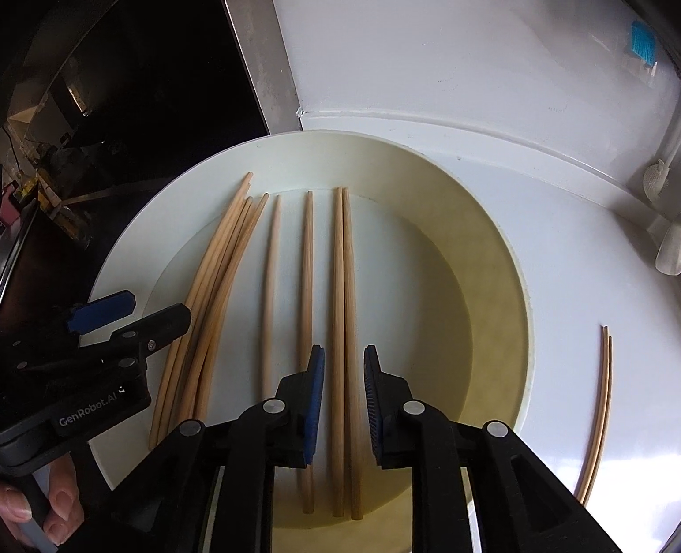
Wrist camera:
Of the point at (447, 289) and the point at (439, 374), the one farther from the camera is the point at (447, 289).
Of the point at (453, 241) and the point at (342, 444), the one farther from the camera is the point at (453, 241).
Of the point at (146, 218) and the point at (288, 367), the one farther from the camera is the point at (146, 218).
